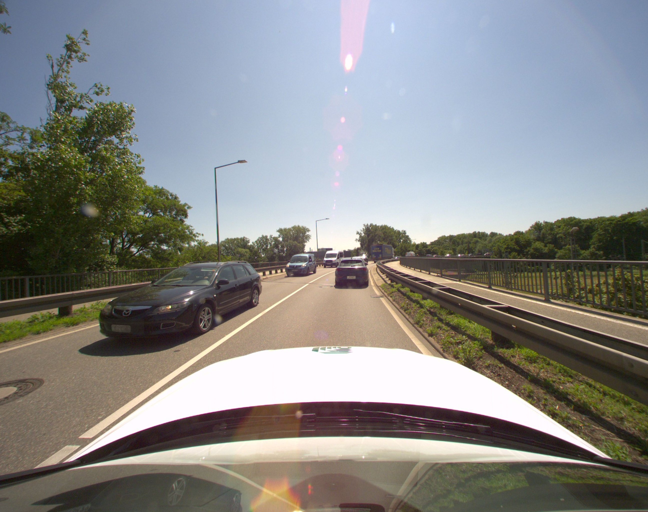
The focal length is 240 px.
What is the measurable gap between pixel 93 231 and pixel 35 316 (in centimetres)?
530

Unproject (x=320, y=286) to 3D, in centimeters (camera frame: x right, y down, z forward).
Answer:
(-42, 166, 1299)

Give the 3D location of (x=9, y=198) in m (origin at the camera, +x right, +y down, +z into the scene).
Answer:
(-14.20, -2.45, 10.80)

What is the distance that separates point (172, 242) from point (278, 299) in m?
13.3

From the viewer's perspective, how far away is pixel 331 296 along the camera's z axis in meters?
9.40

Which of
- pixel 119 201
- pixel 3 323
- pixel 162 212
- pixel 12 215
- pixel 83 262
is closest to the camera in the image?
pixel 3 323

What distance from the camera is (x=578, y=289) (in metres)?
6.12

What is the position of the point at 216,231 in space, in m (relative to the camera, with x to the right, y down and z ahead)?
(-8.42, -1.69, 18.21)

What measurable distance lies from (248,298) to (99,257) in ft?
22.2

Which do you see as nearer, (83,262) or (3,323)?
(3,323)

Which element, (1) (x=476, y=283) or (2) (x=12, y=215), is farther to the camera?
(2) (x=12, y=215)

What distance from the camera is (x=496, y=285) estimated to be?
794 centimetres

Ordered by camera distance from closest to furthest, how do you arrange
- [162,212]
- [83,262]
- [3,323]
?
1. [3,323]
2. [83,262]
3. [162,212]

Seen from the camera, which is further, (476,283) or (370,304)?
(476,283)

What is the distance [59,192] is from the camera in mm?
8116

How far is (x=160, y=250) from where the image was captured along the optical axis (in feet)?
64.4

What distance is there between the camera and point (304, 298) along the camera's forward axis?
30.1 feet

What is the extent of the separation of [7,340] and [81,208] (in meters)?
6.35

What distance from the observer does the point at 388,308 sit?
7.03 meters

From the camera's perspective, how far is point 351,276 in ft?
37.8

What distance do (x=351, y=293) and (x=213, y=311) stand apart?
19.1 ft

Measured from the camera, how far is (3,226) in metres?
10.5

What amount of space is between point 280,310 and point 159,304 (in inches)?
123
